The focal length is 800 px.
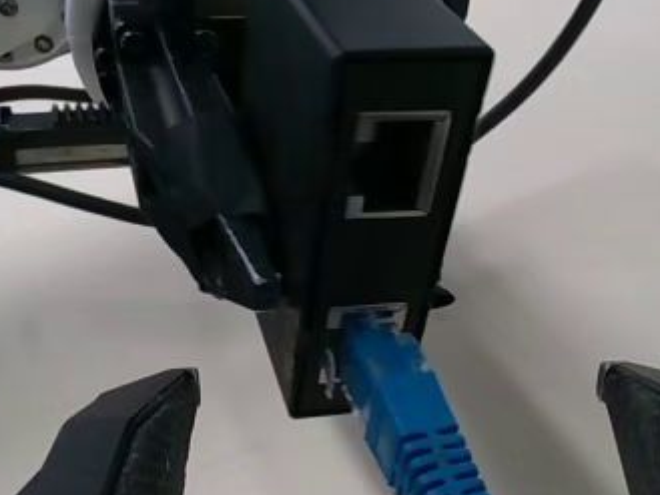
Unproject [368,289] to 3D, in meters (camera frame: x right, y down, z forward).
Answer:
(0.006, 0.006, 0.120)

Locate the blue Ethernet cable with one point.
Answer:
(436,477)

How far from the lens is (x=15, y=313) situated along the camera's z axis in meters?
0.28

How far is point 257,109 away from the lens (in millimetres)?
127

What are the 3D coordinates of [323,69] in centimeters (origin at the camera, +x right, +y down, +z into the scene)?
(-0.1, -2.2, 10.2)

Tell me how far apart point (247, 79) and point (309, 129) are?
27 mm

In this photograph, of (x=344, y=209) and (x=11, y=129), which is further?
(x=11, y=129)

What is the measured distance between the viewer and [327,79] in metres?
0.10

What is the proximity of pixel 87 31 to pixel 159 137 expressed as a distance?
5.9 centimetres

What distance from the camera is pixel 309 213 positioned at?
0.11 metres

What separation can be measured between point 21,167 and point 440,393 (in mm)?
161

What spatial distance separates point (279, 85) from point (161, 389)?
4.9 centimetres

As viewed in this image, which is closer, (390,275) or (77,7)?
(390,275)

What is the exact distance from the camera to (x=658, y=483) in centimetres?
8.6

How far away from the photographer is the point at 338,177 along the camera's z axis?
0.11m

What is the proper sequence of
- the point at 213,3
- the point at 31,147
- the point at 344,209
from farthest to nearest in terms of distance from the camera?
1. the point at 31,147
2. the point at 213,3
3. the point at 344,209

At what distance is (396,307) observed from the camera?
0.12 meters

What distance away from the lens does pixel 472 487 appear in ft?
0.34
